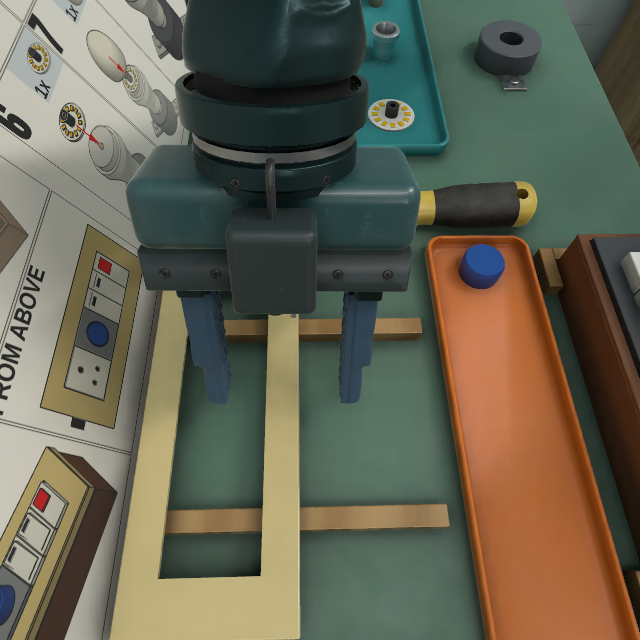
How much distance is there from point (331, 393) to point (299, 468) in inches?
2.04

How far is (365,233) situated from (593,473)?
0.685 feet

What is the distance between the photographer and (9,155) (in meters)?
0.263

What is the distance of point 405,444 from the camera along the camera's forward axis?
0.990 feet

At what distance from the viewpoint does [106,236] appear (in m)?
0.309

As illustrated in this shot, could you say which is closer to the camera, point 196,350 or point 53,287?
point 196,350

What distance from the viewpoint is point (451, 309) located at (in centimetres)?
34.5

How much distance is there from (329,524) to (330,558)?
2.0cm

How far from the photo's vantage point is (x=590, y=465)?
28.4 cm

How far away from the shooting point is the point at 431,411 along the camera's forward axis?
31.2 centimetres

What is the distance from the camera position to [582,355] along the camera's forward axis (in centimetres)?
32.6

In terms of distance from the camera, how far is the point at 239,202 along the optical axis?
0.591 ft

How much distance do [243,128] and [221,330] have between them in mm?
117

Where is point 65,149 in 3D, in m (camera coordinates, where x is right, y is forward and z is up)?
(-0.156, 0.298, 0.104)

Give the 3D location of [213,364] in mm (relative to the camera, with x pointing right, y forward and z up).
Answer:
(-55, 249, -23)

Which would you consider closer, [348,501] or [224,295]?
[348,501]

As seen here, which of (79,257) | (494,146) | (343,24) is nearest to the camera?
(343,24)

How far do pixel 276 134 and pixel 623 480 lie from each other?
0.278 meters

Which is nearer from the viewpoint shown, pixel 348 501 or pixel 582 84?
pixel 348 501

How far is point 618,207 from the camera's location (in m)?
0.400

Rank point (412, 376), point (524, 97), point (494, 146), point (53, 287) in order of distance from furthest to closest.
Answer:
point (524, 97)
point (494, 146)
point (412, 376)
point (53, 287)

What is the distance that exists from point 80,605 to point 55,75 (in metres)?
0.304

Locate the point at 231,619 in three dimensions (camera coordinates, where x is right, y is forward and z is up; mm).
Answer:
(-43, 234, -144)
